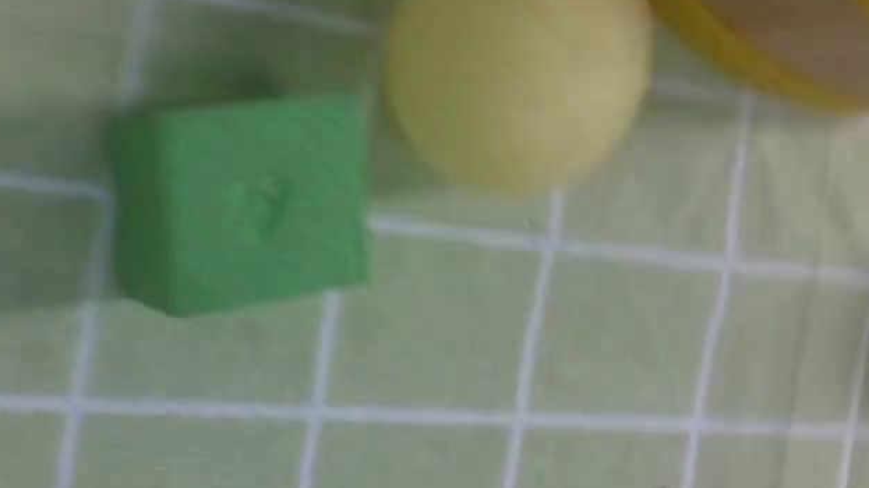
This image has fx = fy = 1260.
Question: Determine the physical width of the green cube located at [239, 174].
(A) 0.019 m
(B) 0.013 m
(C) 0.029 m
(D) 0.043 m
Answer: D

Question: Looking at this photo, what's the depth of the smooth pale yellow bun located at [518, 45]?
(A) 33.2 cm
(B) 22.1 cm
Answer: B

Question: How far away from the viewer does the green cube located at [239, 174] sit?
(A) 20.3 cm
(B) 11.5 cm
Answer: A

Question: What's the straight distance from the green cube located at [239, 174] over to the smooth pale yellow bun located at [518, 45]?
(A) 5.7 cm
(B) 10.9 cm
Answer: A

